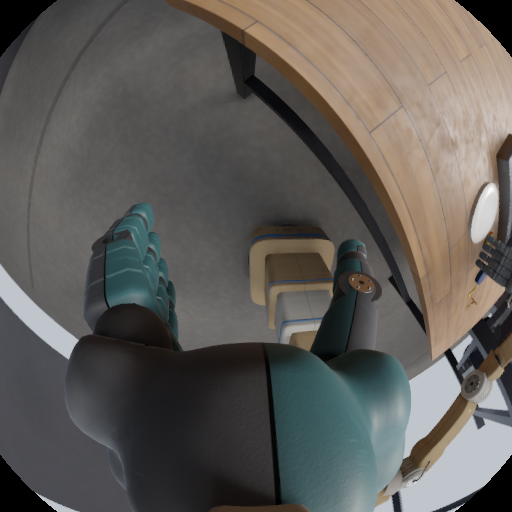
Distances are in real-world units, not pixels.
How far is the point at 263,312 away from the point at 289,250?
0.781 metres

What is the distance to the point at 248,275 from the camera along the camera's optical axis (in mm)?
1416

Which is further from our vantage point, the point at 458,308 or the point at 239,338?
the point at 239,338

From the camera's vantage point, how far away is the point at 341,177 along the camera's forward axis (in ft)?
2.395

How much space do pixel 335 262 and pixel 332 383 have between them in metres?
1.473

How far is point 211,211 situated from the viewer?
1141 mm

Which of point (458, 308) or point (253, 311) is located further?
point (253, 311)

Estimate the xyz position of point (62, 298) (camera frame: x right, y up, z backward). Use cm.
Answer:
(-248.3, -54.5, -158.3)

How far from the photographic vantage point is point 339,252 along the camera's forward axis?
0.539 ft

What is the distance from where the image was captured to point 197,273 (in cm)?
139.3

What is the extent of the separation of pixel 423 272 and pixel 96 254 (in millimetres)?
563

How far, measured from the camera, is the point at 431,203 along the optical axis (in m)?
0.260

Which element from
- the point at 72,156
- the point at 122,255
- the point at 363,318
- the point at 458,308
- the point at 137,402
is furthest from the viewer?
the point at 72,156

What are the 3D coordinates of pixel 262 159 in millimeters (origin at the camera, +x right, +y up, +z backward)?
(36, 530, -984)

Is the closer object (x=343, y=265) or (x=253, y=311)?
(x=343, y=265)

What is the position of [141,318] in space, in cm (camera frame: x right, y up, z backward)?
(-3.2, -1.7, -4.6)

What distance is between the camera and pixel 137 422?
0.064ft

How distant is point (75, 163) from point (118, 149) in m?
0.436

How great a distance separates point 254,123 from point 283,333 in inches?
40.36

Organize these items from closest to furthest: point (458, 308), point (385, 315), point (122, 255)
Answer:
point (122, 255) → point (458, 308) → point (385, 315)

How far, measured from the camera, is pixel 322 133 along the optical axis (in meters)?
0.897

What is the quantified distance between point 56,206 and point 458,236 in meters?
2.327

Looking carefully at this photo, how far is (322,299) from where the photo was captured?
2.703 feet
